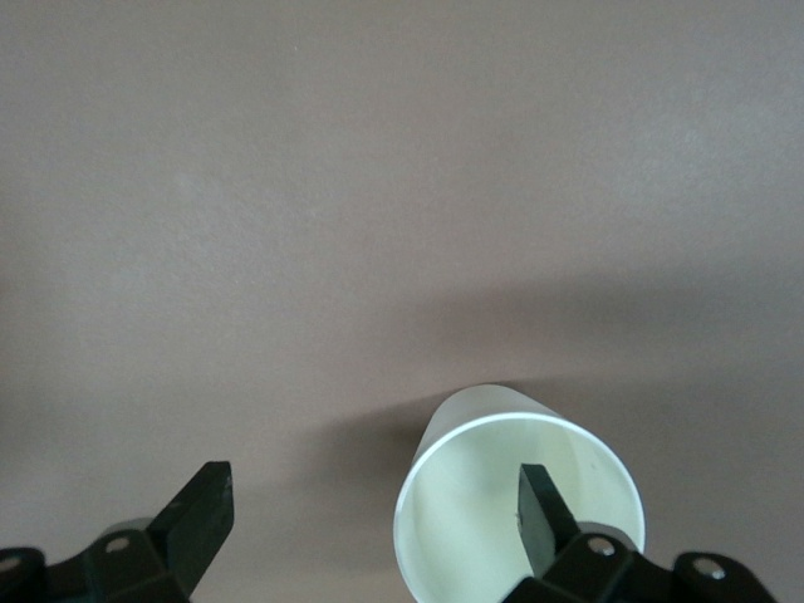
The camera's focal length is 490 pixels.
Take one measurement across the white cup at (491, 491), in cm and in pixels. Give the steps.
Actual size ≈ 7.7 cm
Edges: (393, 527), (609, 449)
Size in the image = √((609 − 393)² + (527 − 449)²) = 230 px
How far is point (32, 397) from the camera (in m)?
0.24
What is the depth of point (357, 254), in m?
0.23
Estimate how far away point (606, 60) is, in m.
0.22
